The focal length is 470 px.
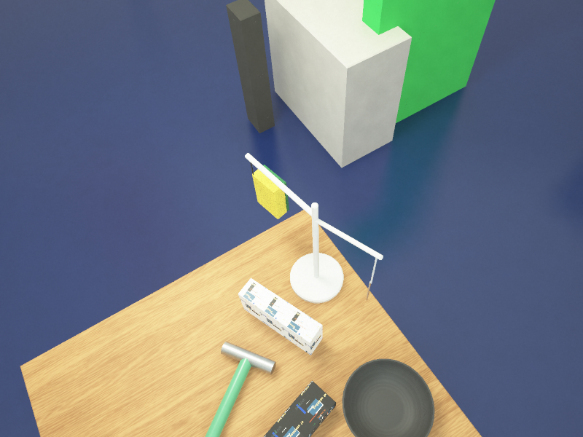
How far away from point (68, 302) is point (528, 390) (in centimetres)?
161.7

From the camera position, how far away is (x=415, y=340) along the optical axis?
1.586 m

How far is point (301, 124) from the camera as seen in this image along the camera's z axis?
213.1 centimetres

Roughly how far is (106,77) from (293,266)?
183.5 cm

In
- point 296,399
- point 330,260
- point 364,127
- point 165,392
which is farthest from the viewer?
point 364,127

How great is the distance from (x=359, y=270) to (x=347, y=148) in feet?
1.657

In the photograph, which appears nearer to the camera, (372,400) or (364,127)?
(372,400)

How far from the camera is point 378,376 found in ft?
2.946

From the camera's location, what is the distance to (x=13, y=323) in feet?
5.578

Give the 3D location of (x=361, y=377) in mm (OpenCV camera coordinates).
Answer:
(134, 304, 890)

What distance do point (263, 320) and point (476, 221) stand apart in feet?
3.834

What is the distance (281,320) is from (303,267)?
0.168m

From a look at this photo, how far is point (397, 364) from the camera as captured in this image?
2.895ft

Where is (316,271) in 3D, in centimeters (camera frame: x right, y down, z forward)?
(5.3, 11.1, 98.0)

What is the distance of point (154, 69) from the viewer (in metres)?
2.384

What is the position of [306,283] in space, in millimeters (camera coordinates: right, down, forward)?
(32, 141, 1006)

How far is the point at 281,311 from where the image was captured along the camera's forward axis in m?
0.900

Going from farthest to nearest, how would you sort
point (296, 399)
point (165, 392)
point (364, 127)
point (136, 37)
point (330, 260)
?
point (136, 37)
point (364, 127)
point (330, 260)
point (165, 392)
point (296, 399)

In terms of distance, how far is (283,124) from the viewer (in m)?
2.137

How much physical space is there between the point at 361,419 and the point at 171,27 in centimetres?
234.8

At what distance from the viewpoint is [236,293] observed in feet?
3.343
